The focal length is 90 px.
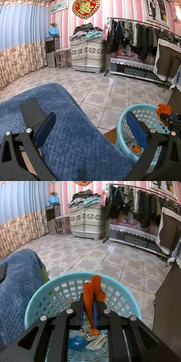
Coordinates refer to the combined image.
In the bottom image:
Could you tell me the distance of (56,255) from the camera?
1355mm

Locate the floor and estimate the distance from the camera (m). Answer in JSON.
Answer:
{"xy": [87, 259], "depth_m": 1.236}

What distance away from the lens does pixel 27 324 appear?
4.38 inches

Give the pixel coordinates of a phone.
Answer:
(0, 274)

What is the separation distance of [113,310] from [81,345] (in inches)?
6.41

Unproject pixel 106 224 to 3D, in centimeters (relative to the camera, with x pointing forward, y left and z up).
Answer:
(174.8, -37.2, 109.2)

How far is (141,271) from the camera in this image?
1027 millimetres

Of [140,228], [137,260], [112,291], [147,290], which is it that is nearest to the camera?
[112,291]

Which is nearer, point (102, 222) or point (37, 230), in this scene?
point (102, 222)

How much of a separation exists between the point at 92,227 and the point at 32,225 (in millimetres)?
1929

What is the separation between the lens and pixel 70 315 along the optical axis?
0.07m

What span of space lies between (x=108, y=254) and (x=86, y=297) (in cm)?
131.2

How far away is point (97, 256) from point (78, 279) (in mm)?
1085

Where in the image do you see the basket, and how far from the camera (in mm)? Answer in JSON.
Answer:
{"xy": [34, 305], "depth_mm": 160}

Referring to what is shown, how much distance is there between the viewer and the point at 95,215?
148.8 centimetres

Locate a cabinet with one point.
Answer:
(171,306)

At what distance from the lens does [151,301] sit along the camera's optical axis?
66.9 cm

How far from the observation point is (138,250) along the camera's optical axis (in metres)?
1.55

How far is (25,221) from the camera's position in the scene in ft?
5.48

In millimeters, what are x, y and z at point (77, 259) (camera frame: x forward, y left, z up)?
(1229, 182, 173)

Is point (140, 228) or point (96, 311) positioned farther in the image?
point (140, 228)
